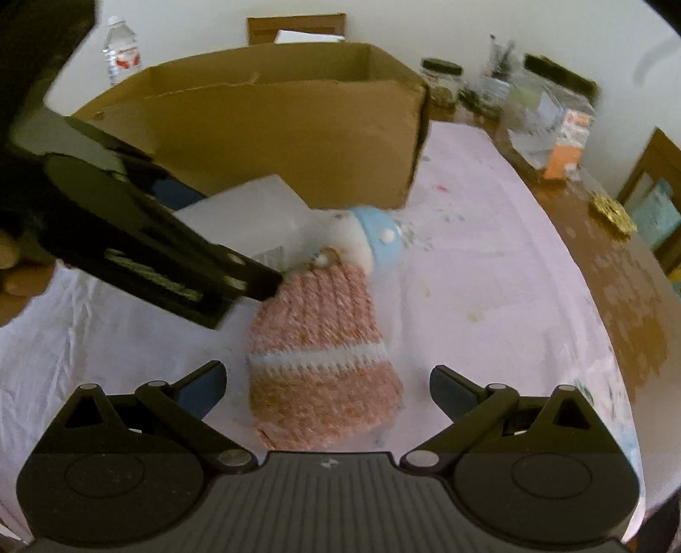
[INFO] the surface at (260, 400) depth (from camera): 11 centimeters.
[INFO] the surface at (262, 39) z distance from camera: 95 centimeters.
[INFO] lens-to-surface at (300, 490) distance: 4 centimeters.
[INFO] camera depth of the surface at (416, 298): 18 centimeters.
[INFO] farther from lens, the surface at (487, 164) or the surface at (329, 266): The surface at (487, 164).
